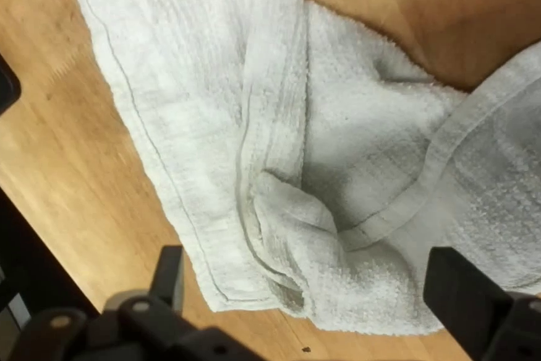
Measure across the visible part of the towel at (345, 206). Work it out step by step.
Real span ≈ 16.0 cm
Opposite edges: (345, 17), (345, 330)
Span in pixels = 330 − 17 = 313 px
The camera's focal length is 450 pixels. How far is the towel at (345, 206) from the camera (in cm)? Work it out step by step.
Distance from the camera = focal length × real span / span in pixels = 450 × 16.0 / 313 = 23.0 cm
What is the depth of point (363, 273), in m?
0.230
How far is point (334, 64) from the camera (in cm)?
22.6
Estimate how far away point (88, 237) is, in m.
0.355
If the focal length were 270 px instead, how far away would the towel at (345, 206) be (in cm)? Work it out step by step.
Distance from the camera = focal length × real span / span in pixels = 270 × 16.0 / 313 = 13.8 cm
